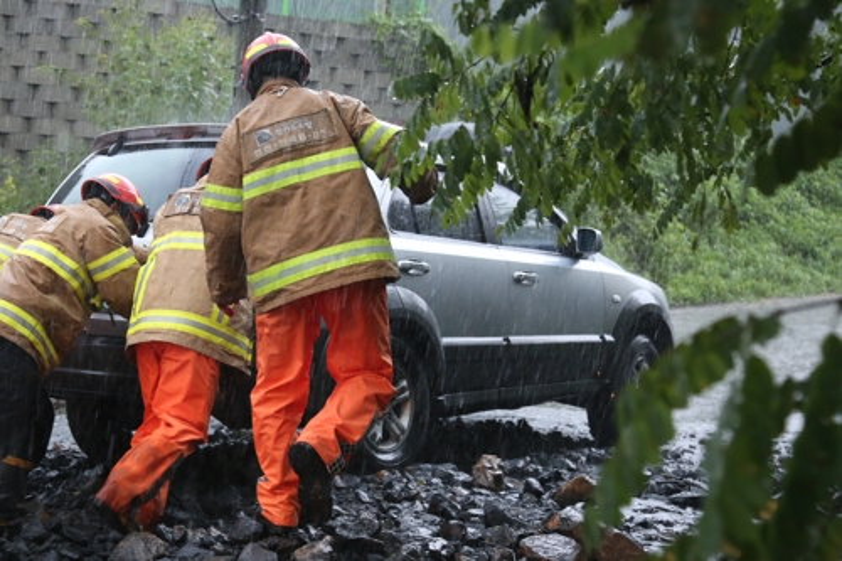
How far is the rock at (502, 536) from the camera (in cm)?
425.4
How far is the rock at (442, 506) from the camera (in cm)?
471.9
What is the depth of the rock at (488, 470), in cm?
542.2
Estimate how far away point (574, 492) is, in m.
5.016
